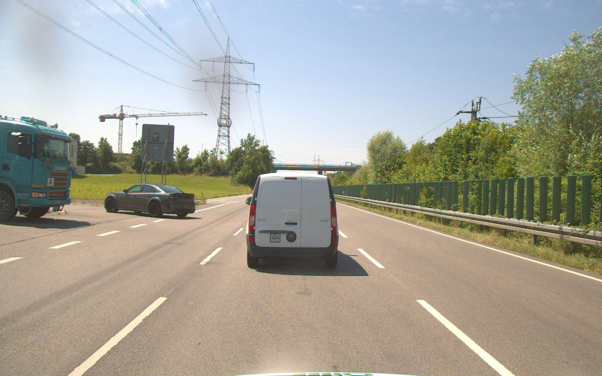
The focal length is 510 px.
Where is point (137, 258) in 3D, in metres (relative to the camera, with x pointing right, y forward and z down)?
(-3.53, 10.62, 1.47)

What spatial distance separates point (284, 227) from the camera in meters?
9.08

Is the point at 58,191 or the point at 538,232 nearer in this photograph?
the point at 538,232

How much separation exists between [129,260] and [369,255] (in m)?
5.24

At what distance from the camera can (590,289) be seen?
800 cm

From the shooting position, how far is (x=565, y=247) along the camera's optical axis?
1258cm

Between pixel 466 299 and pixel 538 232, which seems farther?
pixel 538 232

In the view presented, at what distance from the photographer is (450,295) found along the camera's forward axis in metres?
7.39

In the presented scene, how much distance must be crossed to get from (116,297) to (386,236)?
11098 mm

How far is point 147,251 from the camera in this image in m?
11.7

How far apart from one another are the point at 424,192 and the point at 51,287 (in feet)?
68.6

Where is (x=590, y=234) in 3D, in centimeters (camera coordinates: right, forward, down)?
(635, 1128, 106)

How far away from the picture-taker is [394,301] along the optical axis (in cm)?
688

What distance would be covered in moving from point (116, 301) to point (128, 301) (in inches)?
5.9

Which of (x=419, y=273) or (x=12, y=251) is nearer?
(x=419, y=273)

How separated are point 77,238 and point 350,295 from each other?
9700mm

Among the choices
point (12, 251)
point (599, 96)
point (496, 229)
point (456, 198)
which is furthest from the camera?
point (456, 198)

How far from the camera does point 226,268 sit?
9.31 m

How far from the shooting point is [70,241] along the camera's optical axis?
13.5 m

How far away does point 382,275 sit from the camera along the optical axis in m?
8.83

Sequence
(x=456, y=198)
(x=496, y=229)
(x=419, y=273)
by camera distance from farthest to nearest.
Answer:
(x=456, y=198) > (x=496, y=229) > (x=419, y=273)

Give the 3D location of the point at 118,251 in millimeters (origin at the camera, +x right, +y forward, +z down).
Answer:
(-4295, 11605, 1446)

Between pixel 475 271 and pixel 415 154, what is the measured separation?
3434 cm
